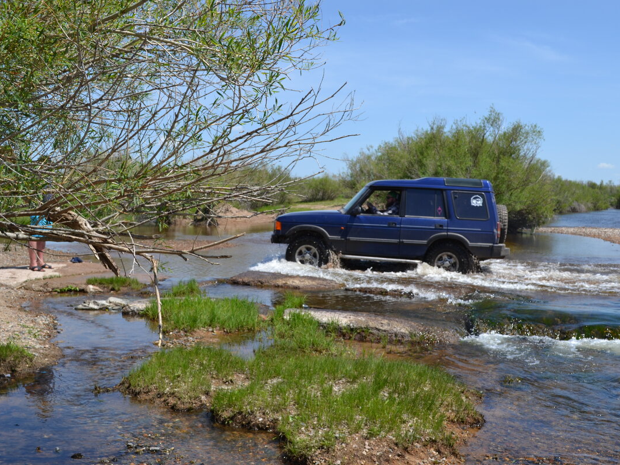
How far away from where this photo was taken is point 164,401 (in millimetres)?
6022

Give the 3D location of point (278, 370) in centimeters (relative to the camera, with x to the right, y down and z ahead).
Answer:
(-32, 143, 648)

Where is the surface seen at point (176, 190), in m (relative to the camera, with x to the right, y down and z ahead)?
(-0.91, -0.29, 4.28)

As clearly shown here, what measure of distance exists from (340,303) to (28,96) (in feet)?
25.9

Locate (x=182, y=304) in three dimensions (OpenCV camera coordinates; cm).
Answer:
(-197, 111, 965)

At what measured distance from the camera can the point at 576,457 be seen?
506 centimetres

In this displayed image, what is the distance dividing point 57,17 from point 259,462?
346cm

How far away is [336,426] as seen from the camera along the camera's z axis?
520cm

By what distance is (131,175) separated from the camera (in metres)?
4.25

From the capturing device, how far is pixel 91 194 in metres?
3.96

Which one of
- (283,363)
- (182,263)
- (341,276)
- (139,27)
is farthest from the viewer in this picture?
(182,263)

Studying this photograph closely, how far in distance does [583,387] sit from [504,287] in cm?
598

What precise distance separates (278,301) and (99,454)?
6564 millimetres

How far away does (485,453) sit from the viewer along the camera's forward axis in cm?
513

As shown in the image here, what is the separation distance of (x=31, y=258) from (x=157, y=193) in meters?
10.8

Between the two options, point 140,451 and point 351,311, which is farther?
point 351,311

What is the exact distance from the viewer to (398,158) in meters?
30.3

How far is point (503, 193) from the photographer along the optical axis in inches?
1122

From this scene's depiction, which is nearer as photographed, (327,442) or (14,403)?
(327,442)

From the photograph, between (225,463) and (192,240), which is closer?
(225,463)

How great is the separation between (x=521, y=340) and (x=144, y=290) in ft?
23.1

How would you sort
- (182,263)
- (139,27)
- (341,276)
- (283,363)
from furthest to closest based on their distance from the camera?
1. (182,263)
2. (341,276)
3. (283,363)
4. (139,27)

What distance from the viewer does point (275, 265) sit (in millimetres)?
14996
